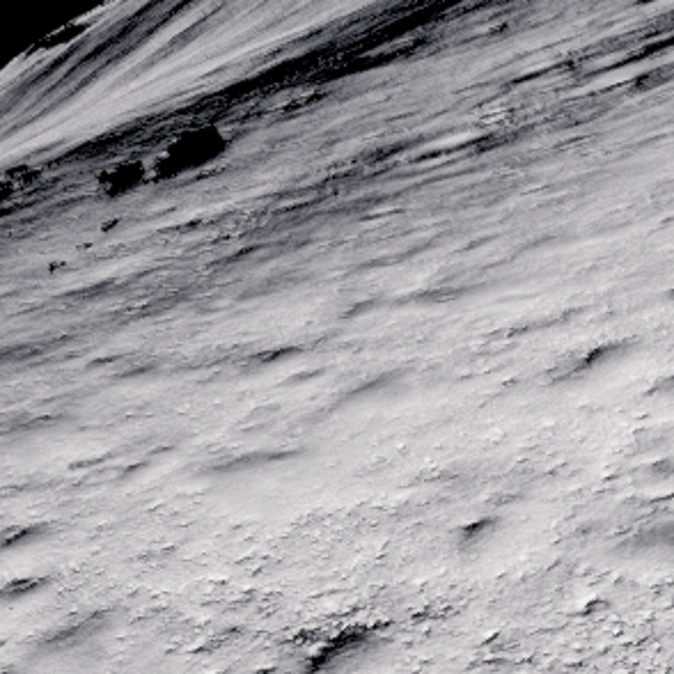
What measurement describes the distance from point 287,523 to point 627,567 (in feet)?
8.47

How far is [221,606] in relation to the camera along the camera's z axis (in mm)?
5124

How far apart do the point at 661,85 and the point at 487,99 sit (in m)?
4.73

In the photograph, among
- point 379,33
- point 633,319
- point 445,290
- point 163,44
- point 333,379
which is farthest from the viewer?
point 163,44

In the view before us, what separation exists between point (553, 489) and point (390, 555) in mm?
1282

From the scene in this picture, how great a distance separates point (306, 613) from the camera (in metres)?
4.85

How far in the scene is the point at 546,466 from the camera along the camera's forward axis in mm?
5860

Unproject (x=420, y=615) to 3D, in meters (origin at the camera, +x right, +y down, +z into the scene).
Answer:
(0.53, 1.79, 4.58)

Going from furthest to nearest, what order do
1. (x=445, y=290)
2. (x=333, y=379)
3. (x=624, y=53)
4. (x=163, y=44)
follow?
(x=163, y=44)
(x=624, y=53)
(x=445, y=290)
(x=333, y=379)

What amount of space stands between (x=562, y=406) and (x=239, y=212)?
43.4 ft

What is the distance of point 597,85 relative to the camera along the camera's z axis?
18.8 meters

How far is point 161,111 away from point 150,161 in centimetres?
762

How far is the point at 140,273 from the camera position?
1602cm

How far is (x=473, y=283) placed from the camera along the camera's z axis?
413 inches

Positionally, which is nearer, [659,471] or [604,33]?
[659,471]

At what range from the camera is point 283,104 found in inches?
1092

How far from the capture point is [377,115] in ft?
75.9

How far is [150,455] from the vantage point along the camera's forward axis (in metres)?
8.06

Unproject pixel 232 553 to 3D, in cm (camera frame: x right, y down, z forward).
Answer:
(-85, 178, 575)

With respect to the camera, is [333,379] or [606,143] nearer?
[333,379]

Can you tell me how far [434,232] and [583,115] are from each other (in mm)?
5807

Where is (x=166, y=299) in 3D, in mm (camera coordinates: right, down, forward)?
(-3268, -667, 13886)

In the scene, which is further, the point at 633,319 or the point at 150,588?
the point at 633,319
